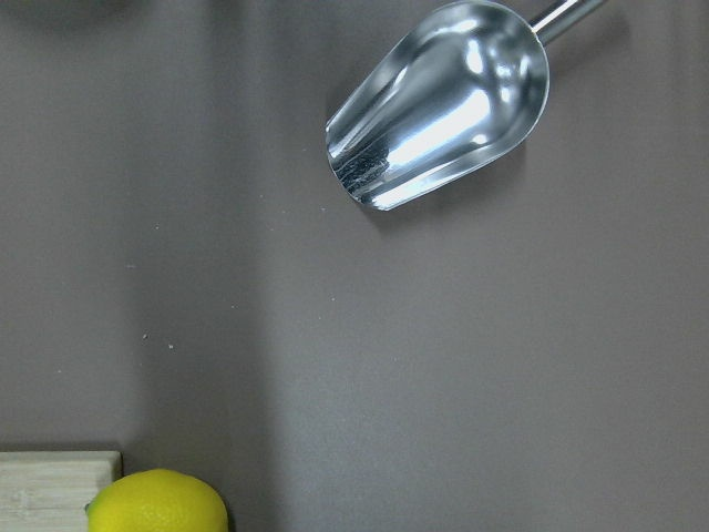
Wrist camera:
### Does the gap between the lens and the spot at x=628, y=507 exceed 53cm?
no

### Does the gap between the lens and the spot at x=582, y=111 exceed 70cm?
no

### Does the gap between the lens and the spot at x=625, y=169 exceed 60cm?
no

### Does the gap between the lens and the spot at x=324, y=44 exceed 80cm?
no

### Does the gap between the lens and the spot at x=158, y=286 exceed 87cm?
no

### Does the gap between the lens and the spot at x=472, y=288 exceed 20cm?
yes

